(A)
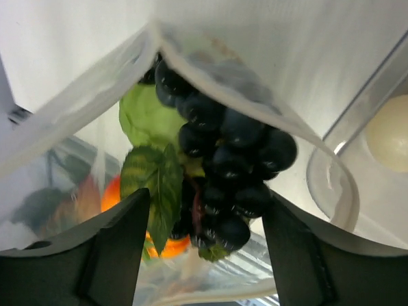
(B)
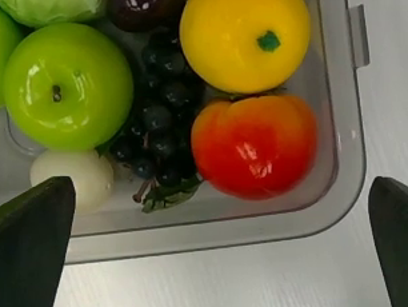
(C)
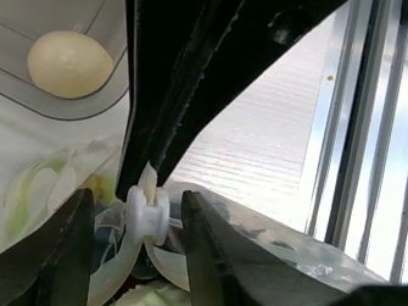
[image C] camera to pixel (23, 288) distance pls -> It's 2.9 inches away.
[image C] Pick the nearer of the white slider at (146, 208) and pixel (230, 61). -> Should be pixel (230, 61).
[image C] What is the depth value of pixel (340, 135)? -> Looks like 15.5 inches.
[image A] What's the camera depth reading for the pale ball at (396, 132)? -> The depth is 7.2 inches.
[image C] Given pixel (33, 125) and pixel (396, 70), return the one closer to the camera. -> I'd say pixel (33, 125).
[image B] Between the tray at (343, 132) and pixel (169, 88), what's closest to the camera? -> The tray at (343, 132) is closer.
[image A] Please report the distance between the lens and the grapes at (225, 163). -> Close to 4.7 inches.
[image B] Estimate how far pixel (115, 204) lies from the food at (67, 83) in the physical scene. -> The distance is about 3.8 inches.
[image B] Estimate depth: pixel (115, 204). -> The depth is 14.3 inches.
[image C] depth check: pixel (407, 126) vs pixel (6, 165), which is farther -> I think pixel (407, 126).
